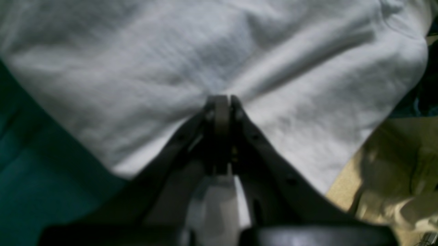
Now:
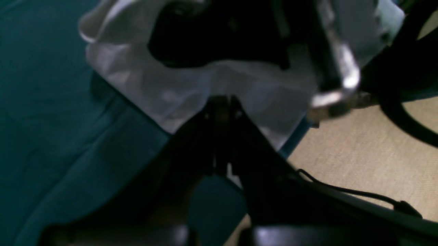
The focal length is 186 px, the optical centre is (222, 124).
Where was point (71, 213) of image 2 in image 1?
out of view
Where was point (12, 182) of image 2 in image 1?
out of view
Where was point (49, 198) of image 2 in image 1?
out of view
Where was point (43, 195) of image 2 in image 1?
out of view
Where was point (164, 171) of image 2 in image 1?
on the gripper
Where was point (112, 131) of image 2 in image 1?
[10, 173]
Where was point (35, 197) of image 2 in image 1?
out of view
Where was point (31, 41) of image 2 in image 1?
out of view
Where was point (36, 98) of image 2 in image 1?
out of view
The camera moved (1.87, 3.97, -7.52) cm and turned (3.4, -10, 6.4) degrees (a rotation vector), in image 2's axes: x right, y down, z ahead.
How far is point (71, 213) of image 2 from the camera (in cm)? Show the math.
Same point in image 1: out of view, so can't triangulate
Depth by eye ≈ 18.5 cm
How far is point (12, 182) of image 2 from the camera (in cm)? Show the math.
Same point in image 1: out of view, so can't triangulate
Depth by eye ≈ 18.7 cm
